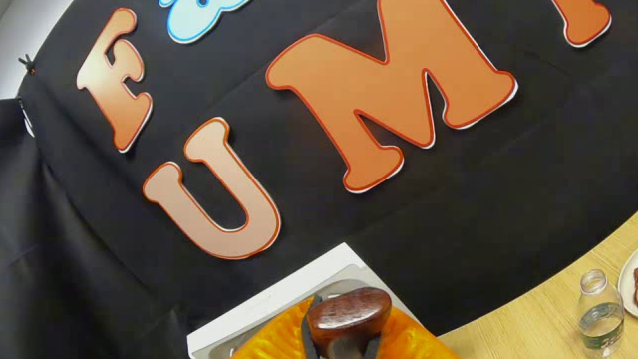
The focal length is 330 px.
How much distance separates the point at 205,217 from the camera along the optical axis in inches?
26.10

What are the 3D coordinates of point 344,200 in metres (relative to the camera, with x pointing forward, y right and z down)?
(0.573, 0.046, 0.044)

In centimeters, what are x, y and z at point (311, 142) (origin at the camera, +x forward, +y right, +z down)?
(55.2, -1.3, -7.3)

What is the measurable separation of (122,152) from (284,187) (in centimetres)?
43.5

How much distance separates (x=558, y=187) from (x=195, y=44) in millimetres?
778

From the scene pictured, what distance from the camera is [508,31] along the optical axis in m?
0.420

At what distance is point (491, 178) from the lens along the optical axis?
19.85 inches

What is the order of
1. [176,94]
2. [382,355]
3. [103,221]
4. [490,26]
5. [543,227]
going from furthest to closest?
[103,221], [176,94], [543,227], [490,26], [382,355]

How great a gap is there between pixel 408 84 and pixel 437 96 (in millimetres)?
53

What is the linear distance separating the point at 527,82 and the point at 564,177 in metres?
0.217

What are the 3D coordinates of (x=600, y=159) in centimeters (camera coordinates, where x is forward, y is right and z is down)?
(44.1, 54.9, -3.0)

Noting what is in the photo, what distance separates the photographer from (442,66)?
465mm

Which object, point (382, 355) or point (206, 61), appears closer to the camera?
point (382, 355)

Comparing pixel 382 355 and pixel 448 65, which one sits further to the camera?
pixel 448 65

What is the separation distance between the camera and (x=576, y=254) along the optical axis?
50.4 centimetres

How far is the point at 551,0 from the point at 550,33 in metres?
0.080

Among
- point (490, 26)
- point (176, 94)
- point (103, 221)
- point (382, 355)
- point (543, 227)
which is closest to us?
point (382, 355)

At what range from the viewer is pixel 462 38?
443 millimetres

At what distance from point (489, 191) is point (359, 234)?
0.843 ft

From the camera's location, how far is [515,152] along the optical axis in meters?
0.481

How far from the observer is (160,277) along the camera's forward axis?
76.6 centimetres

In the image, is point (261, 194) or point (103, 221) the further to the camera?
point (103, 221)

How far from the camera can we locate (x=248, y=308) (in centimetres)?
27.9
